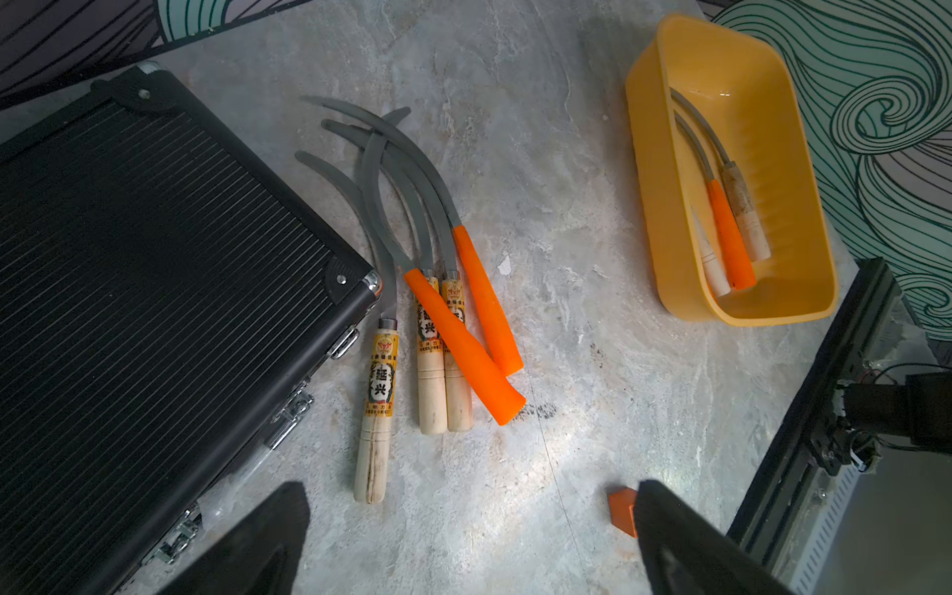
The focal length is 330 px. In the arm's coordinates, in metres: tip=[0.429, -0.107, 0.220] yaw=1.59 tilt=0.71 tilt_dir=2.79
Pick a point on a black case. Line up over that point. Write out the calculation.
Black case: at (183, 290)
Where the gripper would land: (398, 409)
Offset right in the picture ~ -0.139 m
Offset up in the picture ~ 0.078 m
Picture right, in the arm's axes = (cos(yaw), sin(yaw)) = (cos(1.59), sin(1.59)) = (-0.019, 1.000)
Picture up, in the arm's axes = (-sin(yaw), cos(yaw)) = (-1.000, -0.019)
Move = offset right * picture right + offset up * picture up = -0.139 * (-0.019, 1.000) + 0.078 * (-1.000, -0.019) = (-0.075, -0.140) m
Target = tip + move = (0.429, -0.107) + (-0.075, -0.140) = (0.354, -0.247) m
Length of the move = sqrt((-0.075)**2 + (-0.140)**2) = 0.159 m
Lined up before the move (within 0.02 m)? 0.159 >= 0.02, so no
